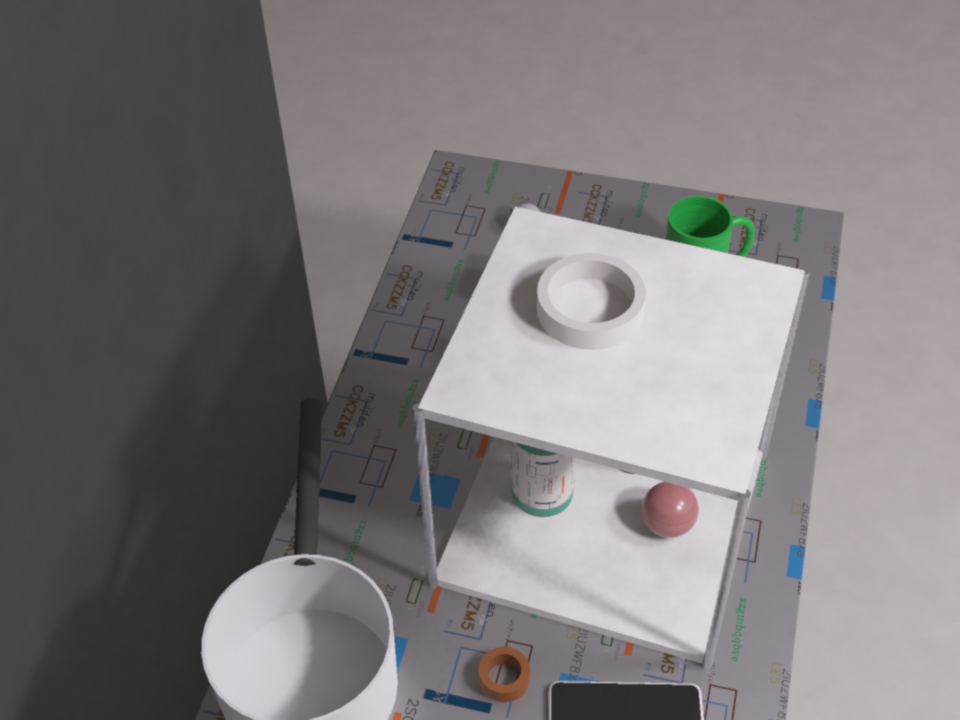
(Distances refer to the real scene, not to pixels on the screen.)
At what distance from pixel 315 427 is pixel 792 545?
0.494 metres

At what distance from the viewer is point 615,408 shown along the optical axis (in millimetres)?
1118

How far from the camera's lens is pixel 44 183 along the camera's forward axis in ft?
4.078

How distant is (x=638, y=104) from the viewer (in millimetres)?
3019

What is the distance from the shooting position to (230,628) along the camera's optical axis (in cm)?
125.4

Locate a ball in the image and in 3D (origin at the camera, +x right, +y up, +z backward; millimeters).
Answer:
(670, 509), at (186, -146, -1311)

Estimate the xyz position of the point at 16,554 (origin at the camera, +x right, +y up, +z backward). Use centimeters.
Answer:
(-45.4, -19.1, -131.5)

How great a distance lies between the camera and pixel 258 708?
124.6 cm

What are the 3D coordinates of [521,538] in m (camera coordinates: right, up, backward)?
(0.042, -0.180, -1.354)

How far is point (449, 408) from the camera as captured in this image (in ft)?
3.680

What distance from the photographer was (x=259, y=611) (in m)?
1.283

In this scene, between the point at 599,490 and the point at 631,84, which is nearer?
the point at 599,490

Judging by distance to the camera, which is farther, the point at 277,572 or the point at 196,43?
the point at 196,43

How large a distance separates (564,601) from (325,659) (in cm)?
23.6

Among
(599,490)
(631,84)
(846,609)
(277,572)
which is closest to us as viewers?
(277,572)

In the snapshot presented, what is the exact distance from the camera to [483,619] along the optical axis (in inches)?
51.48

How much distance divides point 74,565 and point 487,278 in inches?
22.73

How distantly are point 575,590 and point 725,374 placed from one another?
298 millimetres
